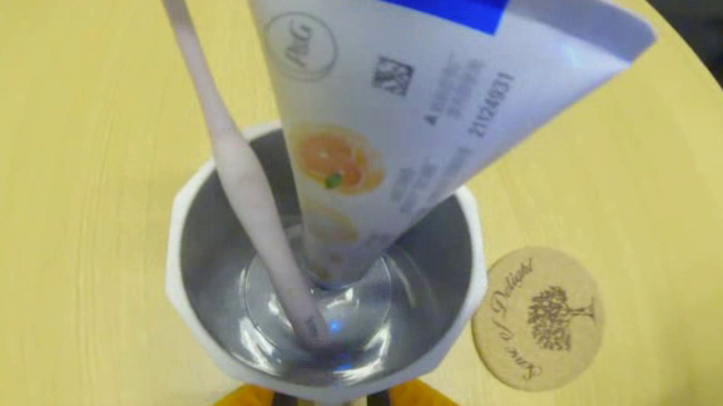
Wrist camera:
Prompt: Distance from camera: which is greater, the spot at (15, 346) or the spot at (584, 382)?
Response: the spot at (584, 382)

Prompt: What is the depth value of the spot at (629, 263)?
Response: 26.0 cm

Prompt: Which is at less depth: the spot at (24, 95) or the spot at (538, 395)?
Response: the spot at (538, 395)

